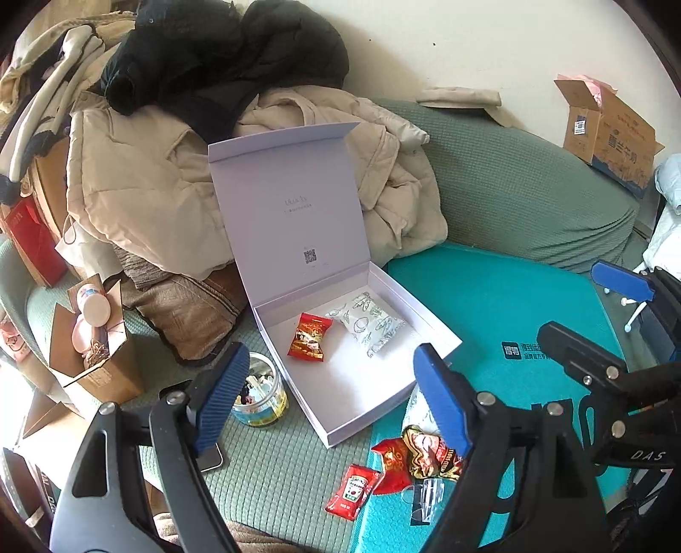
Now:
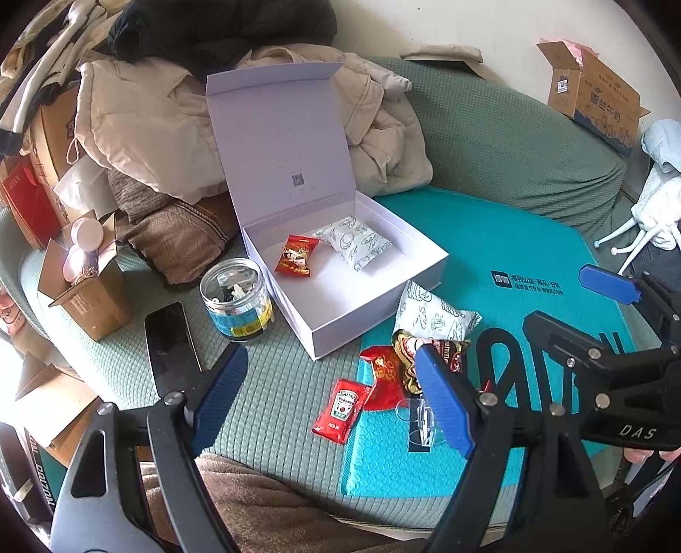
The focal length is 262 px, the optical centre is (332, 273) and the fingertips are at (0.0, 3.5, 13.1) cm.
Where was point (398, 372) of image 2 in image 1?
[406, 461]
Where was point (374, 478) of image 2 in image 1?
[379, 547]
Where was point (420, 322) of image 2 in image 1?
[429, 417]
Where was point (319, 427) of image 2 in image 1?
[332, 506]
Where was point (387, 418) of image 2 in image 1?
[393, 499]
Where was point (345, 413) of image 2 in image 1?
[355, 496]
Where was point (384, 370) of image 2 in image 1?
[393, 463]
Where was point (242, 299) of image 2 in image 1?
[259, 402]
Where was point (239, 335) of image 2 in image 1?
[256, 425]
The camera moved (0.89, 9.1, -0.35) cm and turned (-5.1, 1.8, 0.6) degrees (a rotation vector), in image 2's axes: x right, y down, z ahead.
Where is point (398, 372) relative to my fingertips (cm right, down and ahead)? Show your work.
Same point in image 1: (406, 461)
Lens distortion: too large to triangulate
Depth by eye ≈ 26.4 cm
Right of the camera ≈ 7.2 cm
Down from the camera ≈ 10.8 cm
From the fingertips = (right, down, depth) − fingertips = (7.2, 10.8, 26.4) − (0.0, 3.5, 13.1) = (7.2, 7.3, 13.3) cm
Between the fingers? no
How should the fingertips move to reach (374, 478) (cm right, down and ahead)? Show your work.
Same point in image 1: (379, 547)
Lens distortion: too large to triangulate
Depth by eye ≈ 19.7 cm
Right of the camera ≈ 4.2 cm
Down from the camera ≈ 20.3 cm
From the fingertips = (right, down, depth) − fingertips = (4.2, 20.3, 19.7) − (0.0, 3.5, 13.1) = (4.2, 16.8, 6.6) cm
Between the fingers? no
